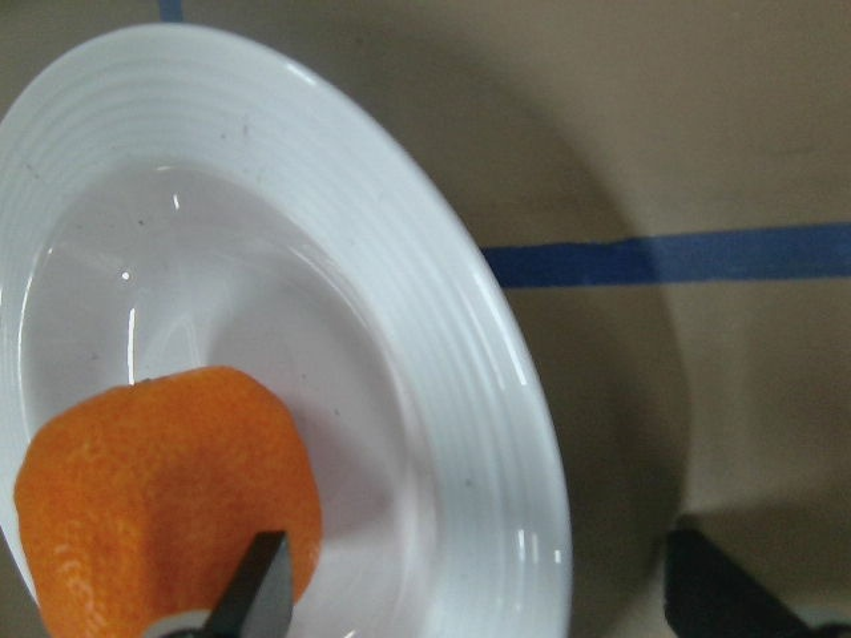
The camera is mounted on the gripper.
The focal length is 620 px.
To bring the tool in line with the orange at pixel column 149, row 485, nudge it left.
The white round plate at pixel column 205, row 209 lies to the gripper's left.
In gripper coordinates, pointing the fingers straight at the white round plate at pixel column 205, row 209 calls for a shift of 7.1 cm to the left and 8.6 cm up.
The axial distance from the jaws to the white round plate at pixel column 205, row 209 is 1.3 cm.
